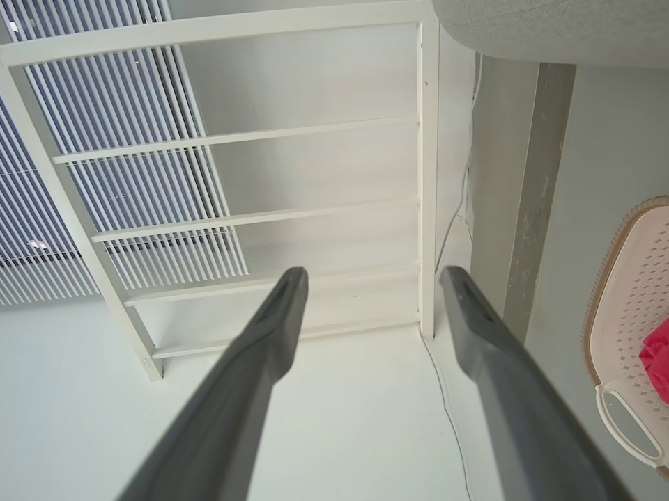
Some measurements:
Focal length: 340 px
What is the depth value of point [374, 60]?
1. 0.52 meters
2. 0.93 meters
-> 2. 0.93 meters
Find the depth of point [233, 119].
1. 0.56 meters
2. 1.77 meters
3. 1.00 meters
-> 3. 1.00 meters
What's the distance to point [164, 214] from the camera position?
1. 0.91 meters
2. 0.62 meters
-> 1. 0.91 meters
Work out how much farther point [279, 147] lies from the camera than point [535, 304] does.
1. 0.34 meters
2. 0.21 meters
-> 2. 0.21 meters
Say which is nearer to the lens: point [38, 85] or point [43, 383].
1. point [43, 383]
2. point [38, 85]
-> 2. point [38, 85]
